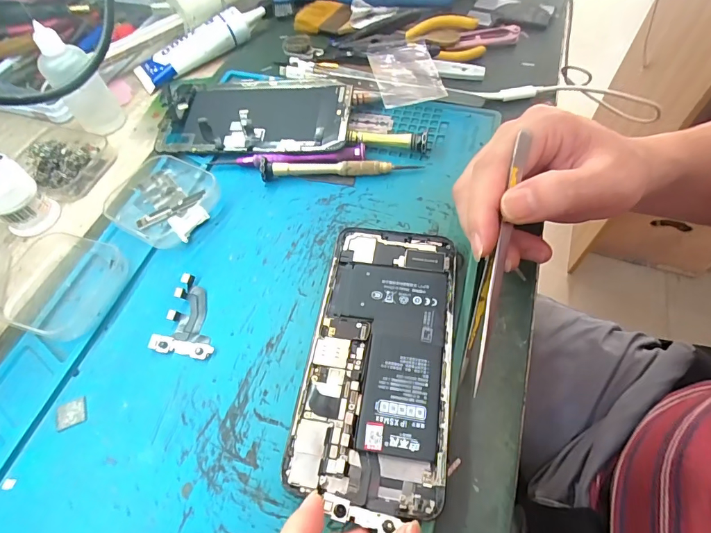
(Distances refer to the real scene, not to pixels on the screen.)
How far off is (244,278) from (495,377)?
16.0 centimetres

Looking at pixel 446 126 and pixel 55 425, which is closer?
pixel 55 425

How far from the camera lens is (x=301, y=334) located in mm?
234

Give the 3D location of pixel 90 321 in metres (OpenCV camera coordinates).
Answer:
(-0.156, 0.032, 0.236)

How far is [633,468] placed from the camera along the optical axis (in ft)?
1.041

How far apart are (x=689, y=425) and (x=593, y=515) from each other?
0.103 m

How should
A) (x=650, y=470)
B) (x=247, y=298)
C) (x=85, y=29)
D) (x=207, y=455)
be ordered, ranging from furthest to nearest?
(x=85, y=29), (x=650, y=470), (x=247, y=298), (x=207, y=455)

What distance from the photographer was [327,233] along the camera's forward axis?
0.889ft

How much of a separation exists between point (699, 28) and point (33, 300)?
103.7cm

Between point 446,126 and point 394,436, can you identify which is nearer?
point 394,436

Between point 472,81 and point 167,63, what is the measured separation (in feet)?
0.904

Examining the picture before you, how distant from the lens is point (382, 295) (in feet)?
0.780

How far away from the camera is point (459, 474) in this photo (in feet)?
0.637

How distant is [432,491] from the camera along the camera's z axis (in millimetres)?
185

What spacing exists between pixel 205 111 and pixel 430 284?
250 millimetres

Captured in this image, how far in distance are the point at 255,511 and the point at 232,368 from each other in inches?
2.85

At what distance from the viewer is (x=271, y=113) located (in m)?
0.349

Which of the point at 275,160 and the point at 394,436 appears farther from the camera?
the point at 275,160

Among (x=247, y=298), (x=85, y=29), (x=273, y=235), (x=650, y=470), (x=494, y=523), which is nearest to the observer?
(x=494, y=523)

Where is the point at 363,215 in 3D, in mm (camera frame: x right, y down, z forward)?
(6, -35, 278)

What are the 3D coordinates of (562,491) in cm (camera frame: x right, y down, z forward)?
(19.5, 21.2, 37.8)

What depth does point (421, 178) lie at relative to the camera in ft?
0.963

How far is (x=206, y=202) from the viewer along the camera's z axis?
0.282 meters
